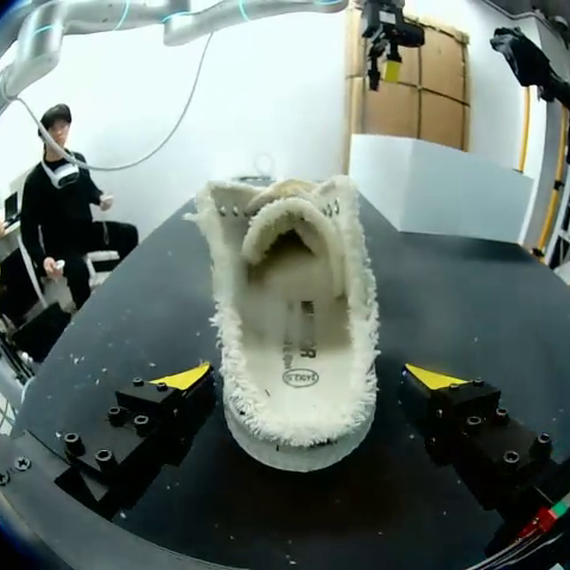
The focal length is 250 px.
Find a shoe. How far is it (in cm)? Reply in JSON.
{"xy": [295, 320], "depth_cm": 14.7}
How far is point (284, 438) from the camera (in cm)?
7.5
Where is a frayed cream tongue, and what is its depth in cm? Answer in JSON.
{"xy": [295, 214], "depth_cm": 13.6}
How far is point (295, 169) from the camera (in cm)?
139.1
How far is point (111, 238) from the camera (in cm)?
116.5
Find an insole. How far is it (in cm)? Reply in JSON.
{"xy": [298, 344], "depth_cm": 13.5}
